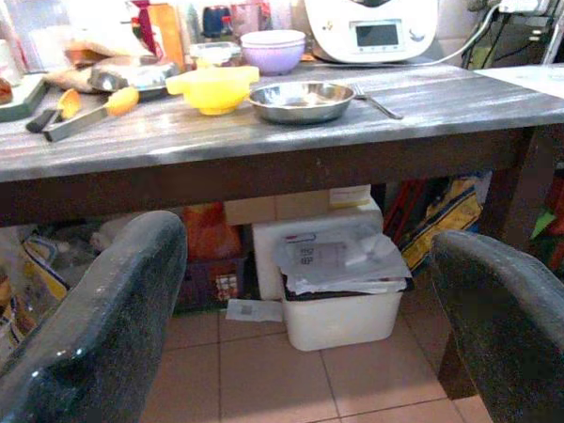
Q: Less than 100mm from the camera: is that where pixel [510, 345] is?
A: yes
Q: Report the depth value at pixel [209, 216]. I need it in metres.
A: It's roughly 1.091m from the lens.
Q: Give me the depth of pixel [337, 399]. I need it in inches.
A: About 36.5in from the camera.
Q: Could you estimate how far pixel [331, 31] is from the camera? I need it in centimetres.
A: It's about 84.7cm away.
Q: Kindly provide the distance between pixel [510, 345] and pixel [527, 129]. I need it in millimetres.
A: Looks like 615mm.
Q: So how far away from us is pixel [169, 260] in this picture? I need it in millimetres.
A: Roughly 89mm.
